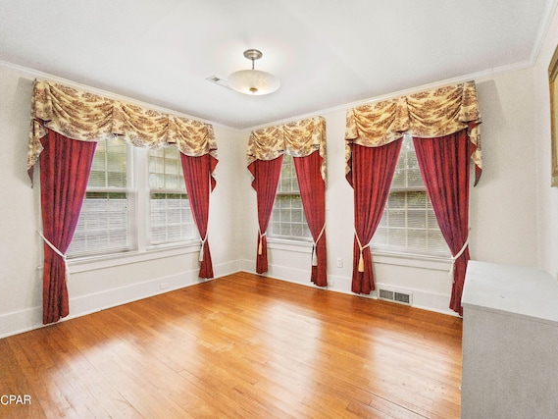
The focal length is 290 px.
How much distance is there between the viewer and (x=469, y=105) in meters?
3.03

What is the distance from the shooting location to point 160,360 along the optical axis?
243cm

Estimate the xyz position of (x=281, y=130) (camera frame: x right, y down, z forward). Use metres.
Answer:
(0.04, -1.21, 4.53)

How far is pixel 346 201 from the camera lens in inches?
159

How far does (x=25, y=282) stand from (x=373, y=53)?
158 inches

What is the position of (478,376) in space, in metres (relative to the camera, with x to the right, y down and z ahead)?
(1.02, 0.85, 1.52)

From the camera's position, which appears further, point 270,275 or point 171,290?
point 270,275

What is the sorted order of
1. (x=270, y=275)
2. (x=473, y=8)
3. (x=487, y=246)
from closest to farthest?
(x=473, y=8), (x=487, y=246), (x=270, y=275)

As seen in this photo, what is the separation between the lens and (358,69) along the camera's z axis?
9.71ft

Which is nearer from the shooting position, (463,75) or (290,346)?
(290,346)

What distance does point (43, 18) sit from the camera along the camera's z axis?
2.15 m

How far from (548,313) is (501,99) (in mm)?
2416

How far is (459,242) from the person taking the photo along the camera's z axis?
3.15m

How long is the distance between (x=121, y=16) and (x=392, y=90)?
289 cm

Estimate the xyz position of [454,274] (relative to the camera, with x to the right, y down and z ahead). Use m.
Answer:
(1.88, 0.69, 3.18)

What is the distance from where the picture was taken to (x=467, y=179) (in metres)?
3.13

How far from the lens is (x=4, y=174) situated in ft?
9.23

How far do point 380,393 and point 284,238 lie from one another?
9.64ft

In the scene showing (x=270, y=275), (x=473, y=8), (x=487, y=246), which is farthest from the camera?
(x=270, y=275)

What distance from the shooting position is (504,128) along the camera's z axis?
2.99 meters

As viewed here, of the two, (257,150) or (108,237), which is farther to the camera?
(257,150)

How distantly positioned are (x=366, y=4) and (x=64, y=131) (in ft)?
10.2

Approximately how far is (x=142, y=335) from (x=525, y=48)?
4.40m
